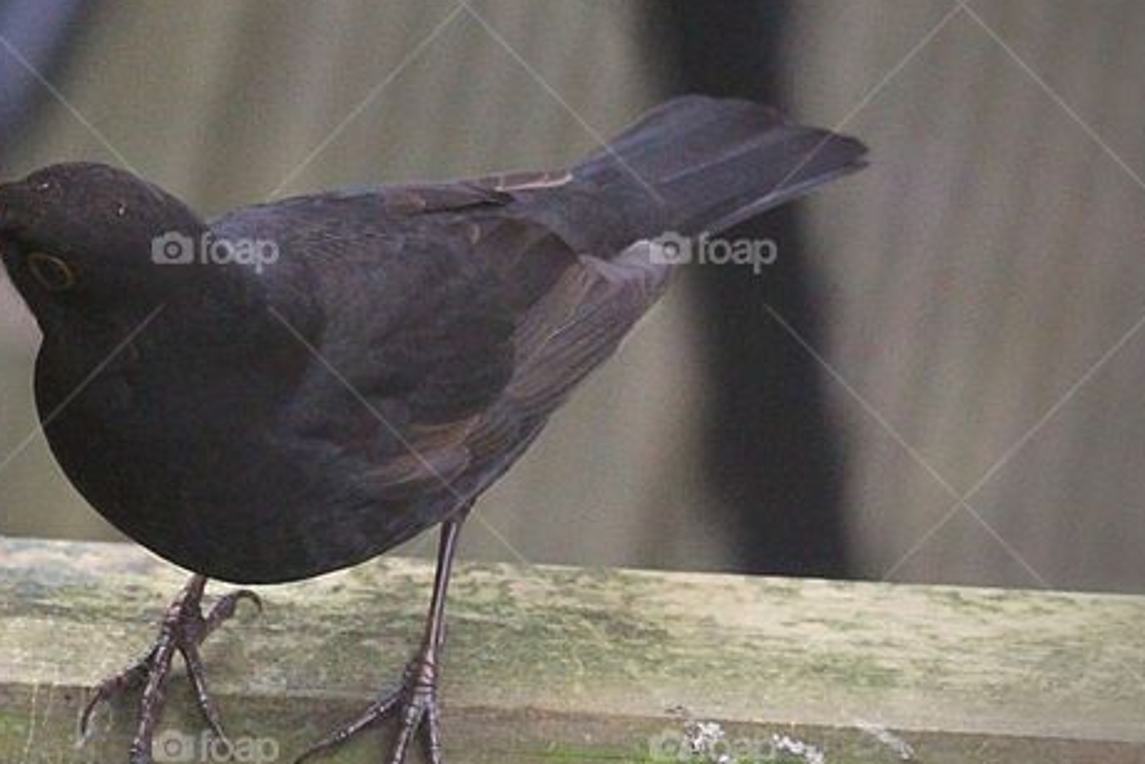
Operator: How far off is the blackbird seen at column 349, row 357 from whoever took this picture? A rough figure will do. Reply in plain English.
Robot: The blackbird seen at column 349, row 357 sits about 80 cm away.
